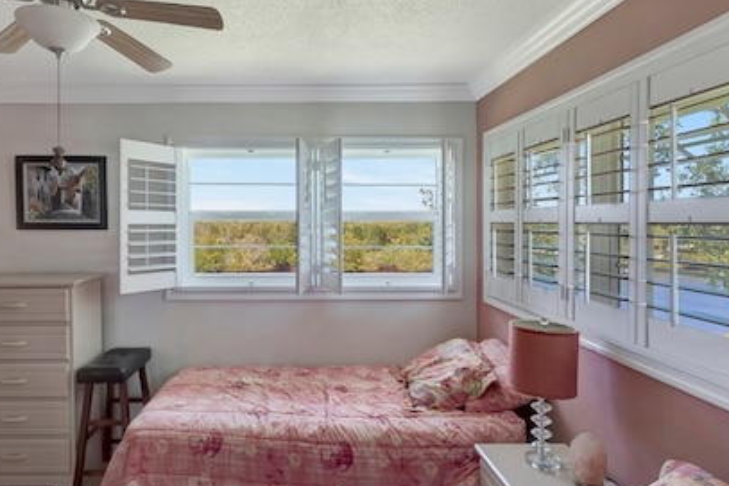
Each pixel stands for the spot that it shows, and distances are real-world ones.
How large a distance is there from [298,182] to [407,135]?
83 cm

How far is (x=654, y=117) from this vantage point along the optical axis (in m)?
1.78

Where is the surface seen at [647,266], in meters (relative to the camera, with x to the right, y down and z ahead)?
(0.97, 0.08, 1.82)

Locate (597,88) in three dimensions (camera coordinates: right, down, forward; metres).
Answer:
(0.93, -0.64, 2.07)

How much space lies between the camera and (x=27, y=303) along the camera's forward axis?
239 cm

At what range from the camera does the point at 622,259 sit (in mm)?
1946

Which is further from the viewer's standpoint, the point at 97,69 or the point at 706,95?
the point at 97,69

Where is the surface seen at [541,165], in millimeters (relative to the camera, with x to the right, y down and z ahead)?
(869, -396, 2512)

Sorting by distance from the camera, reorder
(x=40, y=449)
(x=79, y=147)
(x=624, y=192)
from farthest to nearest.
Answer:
1. (x=79, y=147)
2. (x=40, y=449)
3. (x=624, y=192)

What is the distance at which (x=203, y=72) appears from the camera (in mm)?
2709

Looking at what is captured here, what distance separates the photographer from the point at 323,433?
2.14m

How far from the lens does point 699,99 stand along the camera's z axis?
161 cm

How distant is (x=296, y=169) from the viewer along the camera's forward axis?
317cm

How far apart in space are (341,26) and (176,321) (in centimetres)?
217

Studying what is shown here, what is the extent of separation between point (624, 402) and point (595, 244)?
2.04ft

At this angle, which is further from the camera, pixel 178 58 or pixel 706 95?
pixel 178 58

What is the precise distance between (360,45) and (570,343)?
1720 mm

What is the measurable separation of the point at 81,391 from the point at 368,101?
2.70 meters

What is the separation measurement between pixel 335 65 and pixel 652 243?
71.9 inches

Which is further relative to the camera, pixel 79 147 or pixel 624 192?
pixel 79 147

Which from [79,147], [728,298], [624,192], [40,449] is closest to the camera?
[728,298]

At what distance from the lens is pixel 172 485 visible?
1990 mm

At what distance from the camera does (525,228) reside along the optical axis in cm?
267
